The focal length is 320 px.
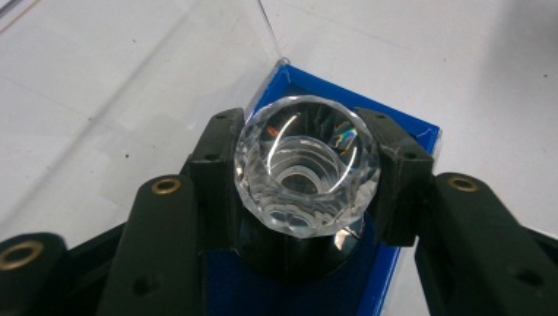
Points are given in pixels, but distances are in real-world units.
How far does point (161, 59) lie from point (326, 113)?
0.427 feet

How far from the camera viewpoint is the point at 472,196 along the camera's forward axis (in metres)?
0.07

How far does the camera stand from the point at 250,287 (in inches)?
4.72

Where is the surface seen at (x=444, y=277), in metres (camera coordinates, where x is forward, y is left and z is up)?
(0.069, -0.037, -0.026)

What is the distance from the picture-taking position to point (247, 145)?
85mm

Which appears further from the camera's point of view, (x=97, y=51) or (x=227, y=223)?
(x=97, y=51)

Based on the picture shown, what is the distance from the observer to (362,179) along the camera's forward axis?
3.17 inches

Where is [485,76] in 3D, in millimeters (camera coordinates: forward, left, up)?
(180, -119, 47)

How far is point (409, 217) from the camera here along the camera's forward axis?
8.2 centimetres

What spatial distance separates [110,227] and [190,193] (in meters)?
0.09

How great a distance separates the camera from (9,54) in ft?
0.58

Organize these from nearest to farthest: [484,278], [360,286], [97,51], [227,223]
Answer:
[484,278] < [227,223] < [360,286] < [97,51]

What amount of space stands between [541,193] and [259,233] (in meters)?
0.15

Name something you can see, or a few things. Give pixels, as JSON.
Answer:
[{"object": "crystal-topped stamp", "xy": [307, 174]}]

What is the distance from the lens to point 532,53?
188 millimetres

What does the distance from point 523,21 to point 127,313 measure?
0.26m

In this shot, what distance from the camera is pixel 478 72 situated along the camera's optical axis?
181 mm

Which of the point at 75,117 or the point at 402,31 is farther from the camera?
the point at 402,31
